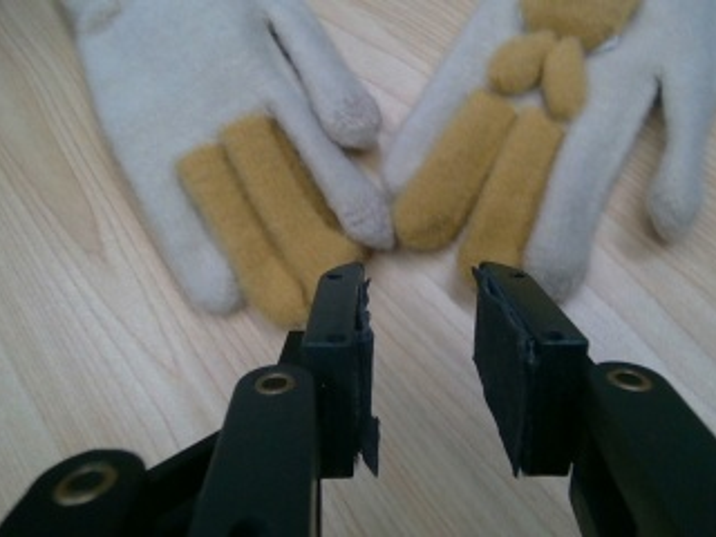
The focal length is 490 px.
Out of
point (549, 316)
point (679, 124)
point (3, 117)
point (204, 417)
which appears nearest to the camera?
point (549, 316)

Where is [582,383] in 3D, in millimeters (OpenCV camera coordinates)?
(33, 17, 70)

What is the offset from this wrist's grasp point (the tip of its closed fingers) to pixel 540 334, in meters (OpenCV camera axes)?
(0.013, 0.003, -0.040)

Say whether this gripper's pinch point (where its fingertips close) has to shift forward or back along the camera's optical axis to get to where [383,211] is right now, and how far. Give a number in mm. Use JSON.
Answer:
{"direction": "forward", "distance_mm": 44}

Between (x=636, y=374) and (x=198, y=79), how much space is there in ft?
0.542

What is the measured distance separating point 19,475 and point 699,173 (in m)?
0.230

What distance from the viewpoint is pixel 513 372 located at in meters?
0.077

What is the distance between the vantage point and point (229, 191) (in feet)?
0.513

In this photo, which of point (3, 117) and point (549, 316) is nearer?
point (549, 316)

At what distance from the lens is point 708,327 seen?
0.143 m

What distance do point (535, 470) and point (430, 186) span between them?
98 millimetres

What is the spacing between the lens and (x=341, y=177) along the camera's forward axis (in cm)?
15.5

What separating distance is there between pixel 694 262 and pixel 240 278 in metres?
0.145

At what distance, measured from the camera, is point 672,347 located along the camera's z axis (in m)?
0.141

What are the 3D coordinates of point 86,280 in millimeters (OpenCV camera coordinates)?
(-90, 4, 164)

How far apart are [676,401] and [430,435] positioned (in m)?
0.083

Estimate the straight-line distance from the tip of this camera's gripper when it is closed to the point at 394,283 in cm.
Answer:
4.4

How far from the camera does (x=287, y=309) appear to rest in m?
0.148

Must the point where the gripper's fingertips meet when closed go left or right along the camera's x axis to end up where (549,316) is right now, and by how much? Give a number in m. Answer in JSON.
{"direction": "right", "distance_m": 0.017}

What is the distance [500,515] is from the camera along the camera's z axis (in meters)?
0.128

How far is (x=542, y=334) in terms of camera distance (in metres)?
0.071

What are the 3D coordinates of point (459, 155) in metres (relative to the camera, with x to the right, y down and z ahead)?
(0.033, -0.037, 0.158)

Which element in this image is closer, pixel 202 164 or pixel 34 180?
pixel 202 164

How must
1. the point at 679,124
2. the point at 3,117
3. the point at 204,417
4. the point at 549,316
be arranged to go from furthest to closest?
the point at 3,117, the point at 679,124, the point at 204,417, the point at 549,316

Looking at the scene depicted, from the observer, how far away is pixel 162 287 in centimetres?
16.1

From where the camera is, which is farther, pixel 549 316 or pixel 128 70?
pixel 128 70

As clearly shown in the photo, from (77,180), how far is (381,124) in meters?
0.113
